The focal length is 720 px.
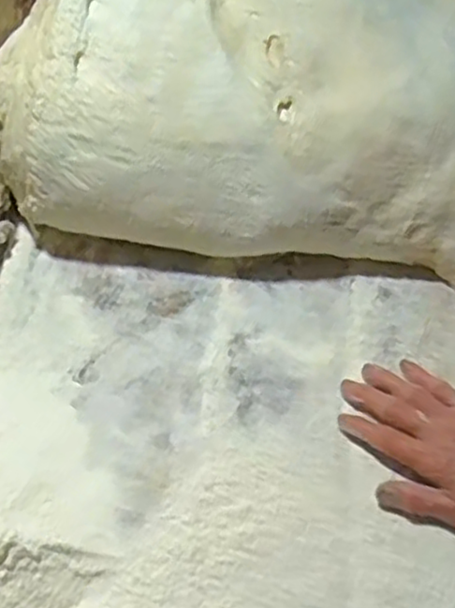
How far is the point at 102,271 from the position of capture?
0.66m

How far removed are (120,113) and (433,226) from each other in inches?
10.57

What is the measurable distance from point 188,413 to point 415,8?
399mm

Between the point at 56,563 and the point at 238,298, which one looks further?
the point at 238,298

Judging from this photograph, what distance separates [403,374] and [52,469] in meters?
0.28

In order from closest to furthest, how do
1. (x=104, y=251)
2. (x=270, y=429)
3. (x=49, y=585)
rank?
(x=49, y=585), (x=270, y=429), (x=104, y=251)

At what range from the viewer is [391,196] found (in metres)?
0.57

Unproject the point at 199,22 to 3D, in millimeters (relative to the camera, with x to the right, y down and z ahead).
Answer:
(-22, -228, 570)

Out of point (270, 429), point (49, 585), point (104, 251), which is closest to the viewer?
point (49, 585)

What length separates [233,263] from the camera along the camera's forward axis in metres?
0.65

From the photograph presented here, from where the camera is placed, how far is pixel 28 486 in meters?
0.55

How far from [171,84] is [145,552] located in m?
0.35

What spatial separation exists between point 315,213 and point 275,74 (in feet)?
0.38

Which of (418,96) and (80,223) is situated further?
(80,223)

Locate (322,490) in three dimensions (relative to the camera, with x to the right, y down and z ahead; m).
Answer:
(0.074, 0.143, 0.557)

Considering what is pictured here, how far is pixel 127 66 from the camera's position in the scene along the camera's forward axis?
1.861ft

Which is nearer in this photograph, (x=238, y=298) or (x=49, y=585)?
(x=49, y=585)

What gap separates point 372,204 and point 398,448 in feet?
0.63

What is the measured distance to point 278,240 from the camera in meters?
0.60

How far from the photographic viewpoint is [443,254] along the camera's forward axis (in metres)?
0.59

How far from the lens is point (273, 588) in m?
0.53

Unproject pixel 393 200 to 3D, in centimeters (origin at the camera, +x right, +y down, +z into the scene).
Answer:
(13.6, -8.4, 57.1)

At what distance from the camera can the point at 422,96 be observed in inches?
22.01
